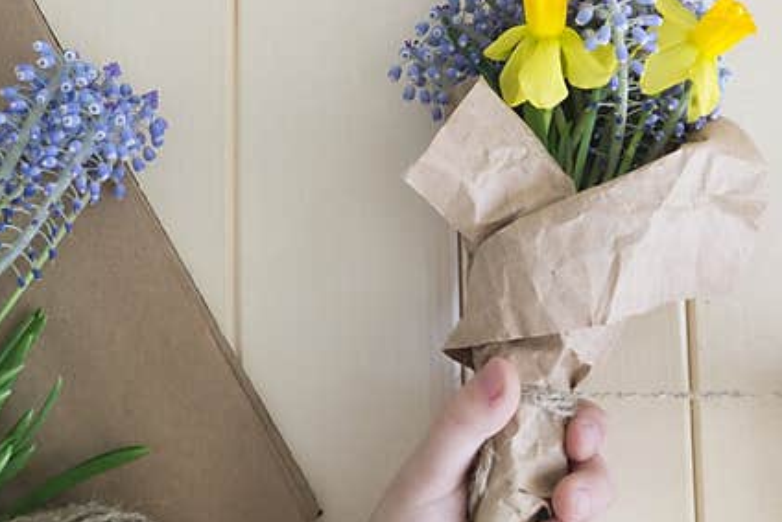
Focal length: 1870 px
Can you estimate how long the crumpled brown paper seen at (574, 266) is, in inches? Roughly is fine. 5 in end to end.
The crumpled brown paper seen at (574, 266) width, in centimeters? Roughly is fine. About 9 cm.
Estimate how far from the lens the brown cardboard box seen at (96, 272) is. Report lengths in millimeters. I'd estimate 564 mm.
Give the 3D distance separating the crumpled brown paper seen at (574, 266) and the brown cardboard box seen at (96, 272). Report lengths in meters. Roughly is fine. Close to 0.15 m.
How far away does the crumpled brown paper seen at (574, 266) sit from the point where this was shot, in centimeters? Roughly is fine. 51 cm, roughly.
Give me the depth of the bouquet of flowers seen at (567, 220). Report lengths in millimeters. 515 mm, roughly.
